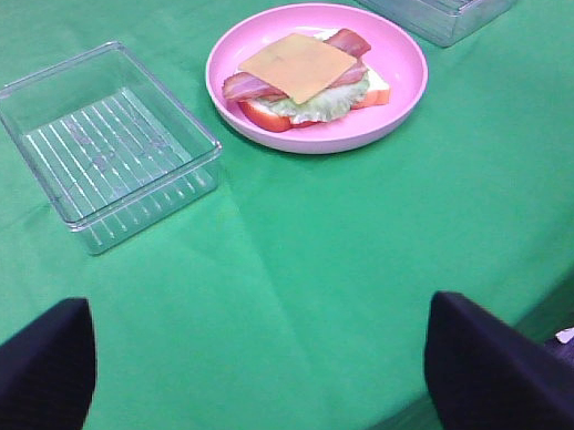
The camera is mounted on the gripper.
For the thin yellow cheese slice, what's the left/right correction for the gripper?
Something like 4.6 cm right.
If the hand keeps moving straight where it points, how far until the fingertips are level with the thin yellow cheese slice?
The thin yellow cheese slice: 41.8 cm.
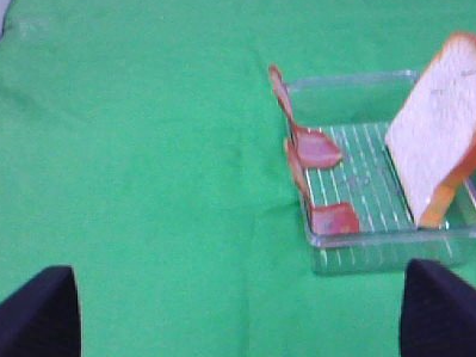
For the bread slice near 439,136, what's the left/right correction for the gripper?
Something like 16.4 cm right.
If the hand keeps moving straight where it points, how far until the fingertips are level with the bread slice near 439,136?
The bread slice near 439,136: 33.6 cm.
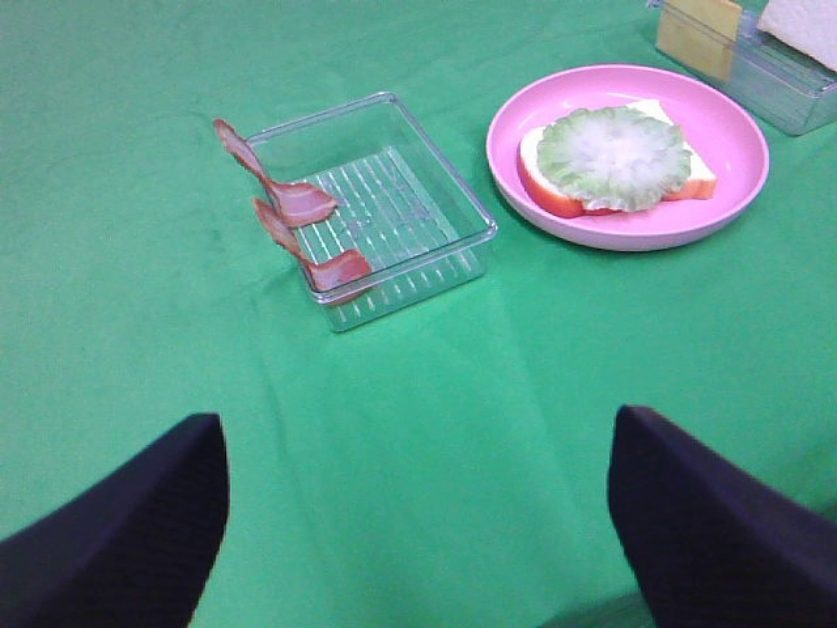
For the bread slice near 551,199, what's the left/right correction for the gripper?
Something like 10.8 cm right.
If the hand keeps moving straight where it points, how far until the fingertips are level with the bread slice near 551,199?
The bread slice near 551,199: 38.0 cm.
